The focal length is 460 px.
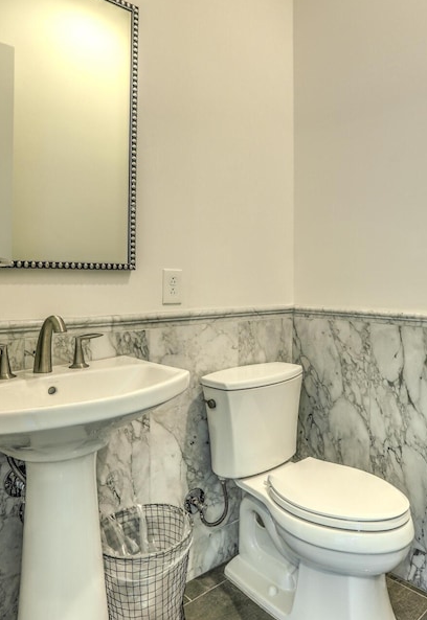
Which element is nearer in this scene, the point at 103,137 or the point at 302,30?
the point at 103,137

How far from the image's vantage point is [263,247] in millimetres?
1963

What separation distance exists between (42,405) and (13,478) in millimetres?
331

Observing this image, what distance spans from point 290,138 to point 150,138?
755mm

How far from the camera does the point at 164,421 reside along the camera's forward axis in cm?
166

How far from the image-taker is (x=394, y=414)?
5.57ft

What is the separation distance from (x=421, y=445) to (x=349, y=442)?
306 mm

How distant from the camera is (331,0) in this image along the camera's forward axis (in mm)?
1863

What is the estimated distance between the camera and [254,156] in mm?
1914

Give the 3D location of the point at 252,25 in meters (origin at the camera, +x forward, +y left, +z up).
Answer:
(1.88, -0.17, 1.19)

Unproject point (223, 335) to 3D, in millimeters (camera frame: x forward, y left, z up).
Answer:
(1820, -44, -95)

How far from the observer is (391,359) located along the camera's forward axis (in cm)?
170

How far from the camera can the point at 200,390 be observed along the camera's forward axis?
5.76 feet

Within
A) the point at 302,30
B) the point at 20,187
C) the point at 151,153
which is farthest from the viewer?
the point at 302,30

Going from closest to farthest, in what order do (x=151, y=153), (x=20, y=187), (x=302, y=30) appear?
1. (x=20, y=187)
2. (x=151, y=153)
3. (x=302, y=30)

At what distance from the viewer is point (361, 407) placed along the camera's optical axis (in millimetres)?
1806

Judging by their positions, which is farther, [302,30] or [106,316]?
[302,30]

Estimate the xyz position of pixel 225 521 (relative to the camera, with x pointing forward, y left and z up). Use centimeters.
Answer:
(185, -5, -82)

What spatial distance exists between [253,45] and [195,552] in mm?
2023

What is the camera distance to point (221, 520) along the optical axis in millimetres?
1800

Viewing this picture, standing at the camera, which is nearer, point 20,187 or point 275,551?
point 20,187

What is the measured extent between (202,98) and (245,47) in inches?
14.1

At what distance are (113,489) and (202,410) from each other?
413 millimetres
